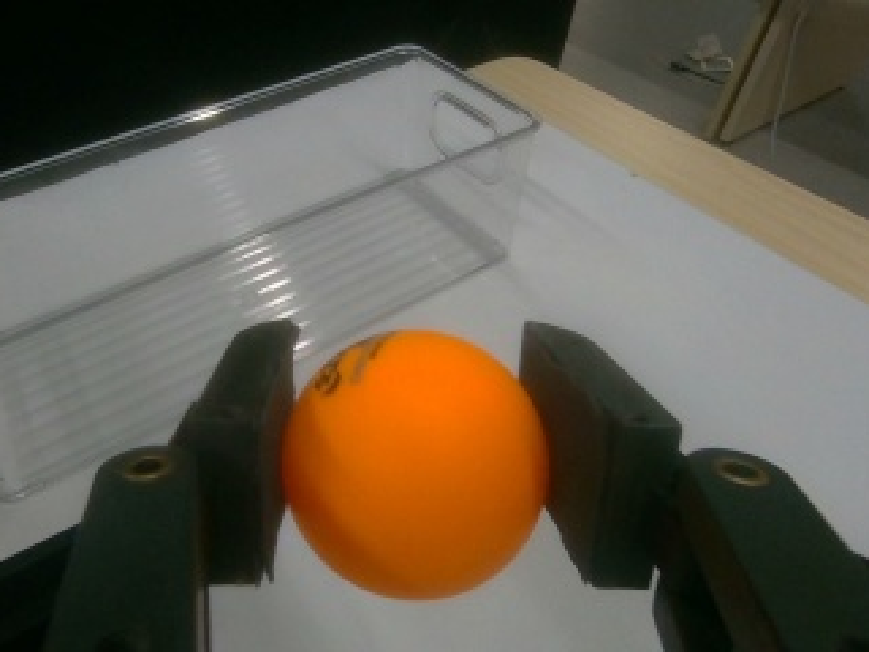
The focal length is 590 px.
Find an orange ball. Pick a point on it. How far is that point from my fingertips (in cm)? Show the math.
Where the fingertips would meet: pixel (398, 360), depth ~ 11.2 cm
Orange ball: pixel (414, 455), depth ~ 7.1 cm
Ahead = object depth - fingertip depth = 7.1 - 11.2 = -4.1 cm
Right of the fingertips ~ -0.1 cm
Down from the fingertips ~ 0.9 cm
Straight-line distance = sqrt(ahead**2 + right**2 + down**2) = sqrt((-4.1)**2 + (-0.1)**2 + 0.9**2) = 4.2 cm
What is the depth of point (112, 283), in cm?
29.4
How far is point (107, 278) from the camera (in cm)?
29.1
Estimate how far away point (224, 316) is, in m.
0.22
